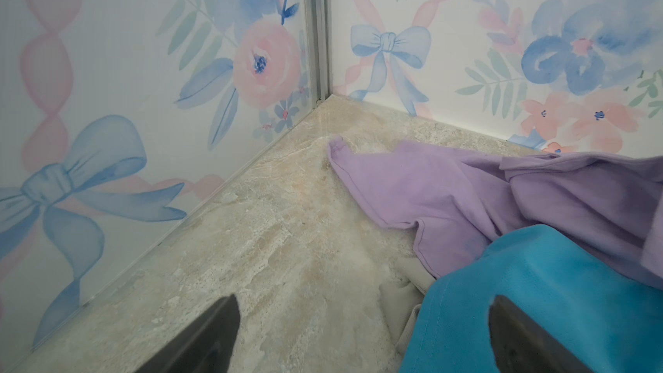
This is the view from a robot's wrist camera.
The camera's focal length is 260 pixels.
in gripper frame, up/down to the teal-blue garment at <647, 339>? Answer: down: 0.059 m
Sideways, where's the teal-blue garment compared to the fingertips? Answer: right: 0.158 m
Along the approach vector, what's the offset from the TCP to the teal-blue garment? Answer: around 0.024 m
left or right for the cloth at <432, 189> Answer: right
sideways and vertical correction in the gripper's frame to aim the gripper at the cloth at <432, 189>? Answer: right: 0.081 m / down: 0.071 m
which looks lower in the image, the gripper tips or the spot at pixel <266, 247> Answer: the gripper tips
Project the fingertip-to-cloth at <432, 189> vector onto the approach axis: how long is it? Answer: around 0.187 m
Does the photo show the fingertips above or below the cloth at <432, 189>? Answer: below
